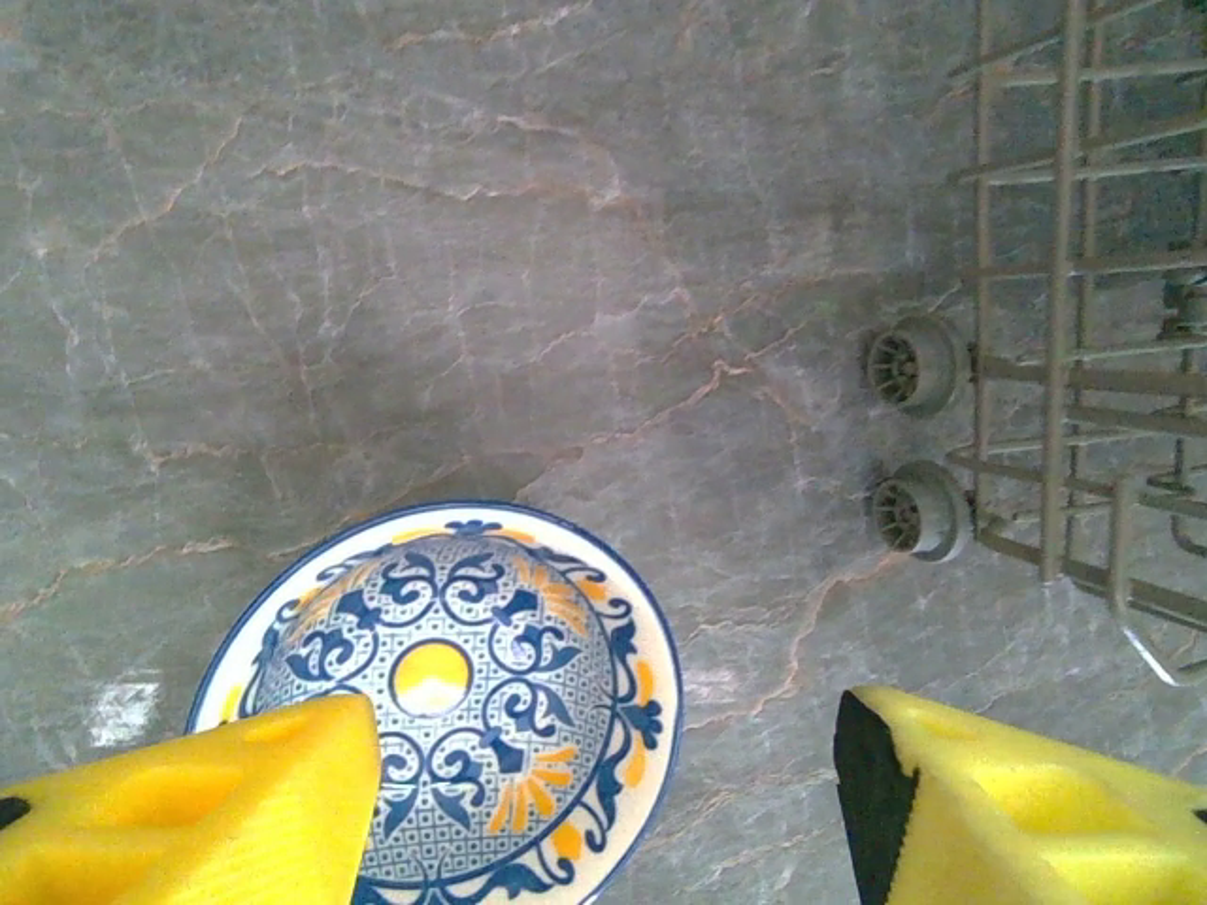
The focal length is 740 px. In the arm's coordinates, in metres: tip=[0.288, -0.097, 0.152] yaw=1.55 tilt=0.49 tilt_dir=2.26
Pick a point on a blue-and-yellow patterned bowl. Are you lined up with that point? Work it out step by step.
Blue-and-yellow patterned bowl: at (510, 651)
Spot straight below the gripper: (457, 544)
Gap right in the image ≈ 0.021 m
Gap up in the image ≈ -0.045 m
Image right, in the arm's axes = (cos(yaw), sin(yaw)) = (cos(1.55), sin(1.55)) = (0.021, 1.000)
Image up, in the arm's axes = (-sin(yaw), cos(yaw)) = (-1.000, 0.021)
Move = gap right * image right + gap up * image up = 0.021 * (0.021, 1.000) + (-0.045) * (-1.000, 0.021) = (0.045, 0.020) m
New position = tip + move = (0.288, -0.097) + (0.045, 0.020) = (0.333, -0.077) m
Distance to move = sqrt(0.045^2 + 0.020^2) = 0.049 m
Lined up (within 0.02 m)? 0.049 >= 0.02, so no
